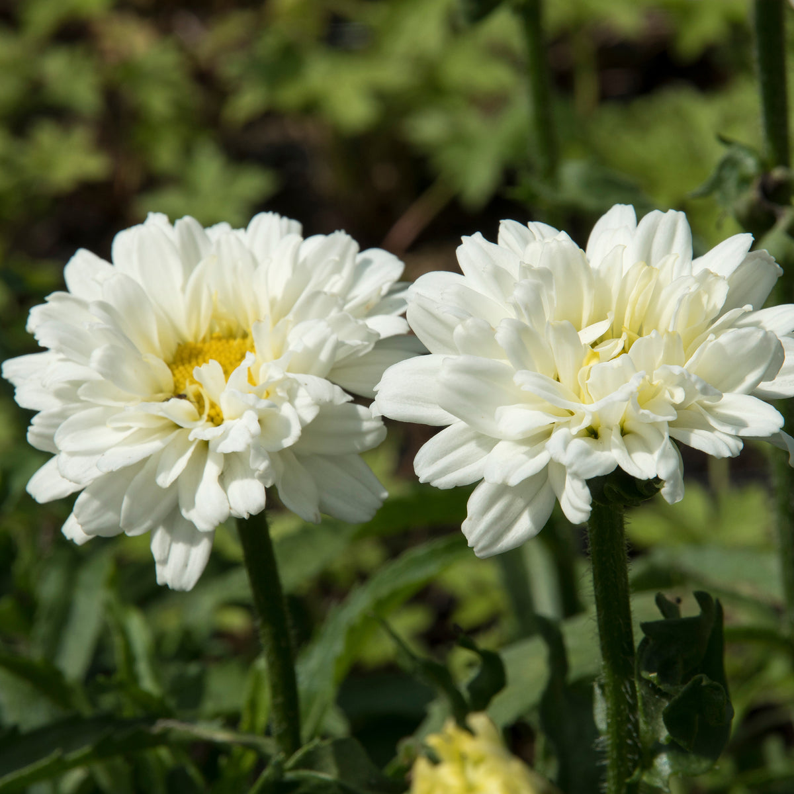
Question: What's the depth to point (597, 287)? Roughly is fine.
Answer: ~228 millimetres

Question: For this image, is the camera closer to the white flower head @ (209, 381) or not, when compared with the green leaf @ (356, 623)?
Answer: yep

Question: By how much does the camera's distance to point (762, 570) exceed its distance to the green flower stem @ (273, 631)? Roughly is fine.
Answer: ~100 millimetres

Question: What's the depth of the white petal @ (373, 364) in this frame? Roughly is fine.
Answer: ~251 millimetres

